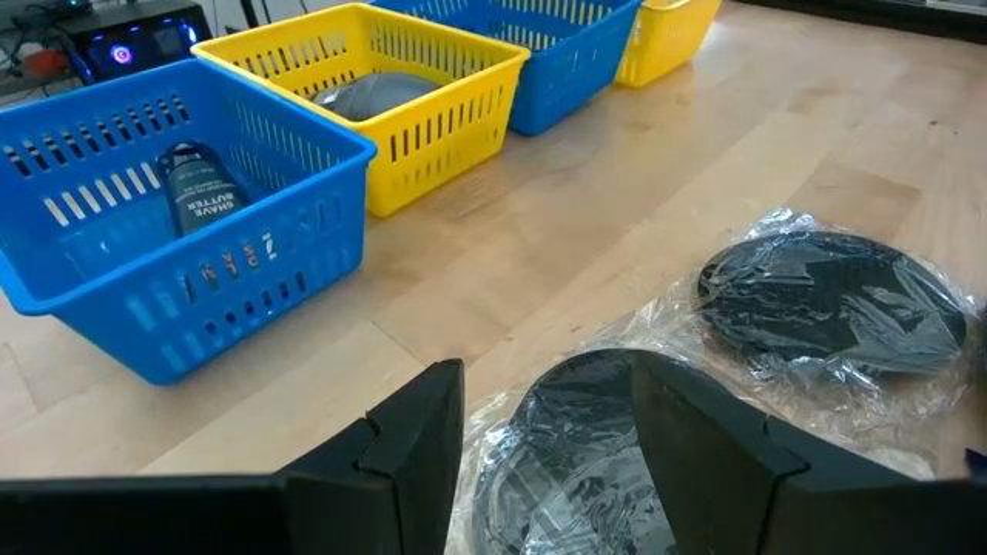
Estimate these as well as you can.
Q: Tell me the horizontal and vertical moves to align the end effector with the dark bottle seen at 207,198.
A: left: 14.1 centimeters and up: 1.6 centimeters
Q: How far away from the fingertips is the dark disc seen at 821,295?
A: 13.7 centimeters
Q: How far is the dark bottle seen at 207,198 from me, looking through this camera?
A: 22.3 centimeters
